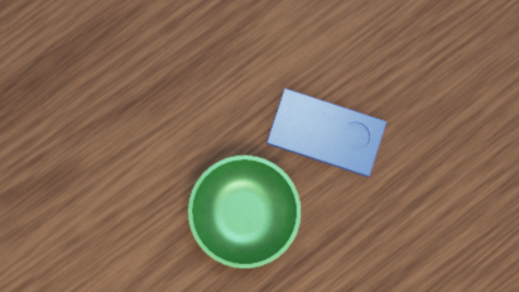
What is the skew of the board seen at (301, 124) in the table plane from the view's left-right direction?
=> around 18°
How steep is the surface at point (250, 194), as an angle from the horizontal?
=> around 0°
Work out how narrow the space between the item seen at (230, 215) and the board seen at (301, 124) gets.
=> around 22 millimeters
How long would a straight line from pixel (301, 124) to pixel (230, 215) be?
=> around 97 millimeters
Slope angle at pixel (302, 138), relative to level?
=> around 0°
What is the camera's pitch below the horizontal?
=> around 81°
